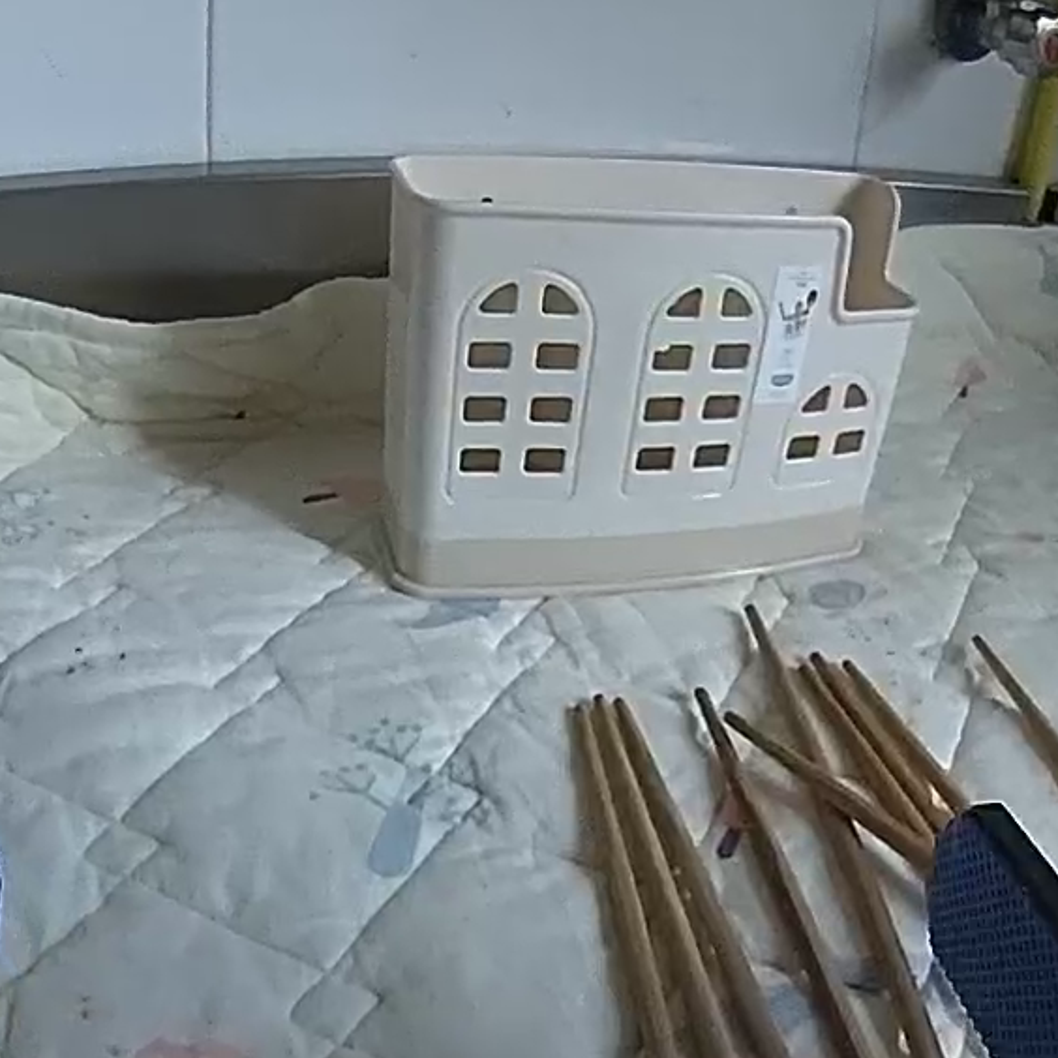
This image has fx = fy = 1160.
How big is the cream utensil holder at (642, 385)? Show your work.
True span ≈ 15.8 cm
Opposite edges: (640, 585), (657, 160)
Span in the image = √((657 - 640)² + (585 - 160)²) = 425 px
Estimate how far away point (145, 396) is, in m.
0.478
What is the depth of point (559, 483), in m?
0.397
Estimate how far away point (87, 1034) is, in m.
0.241
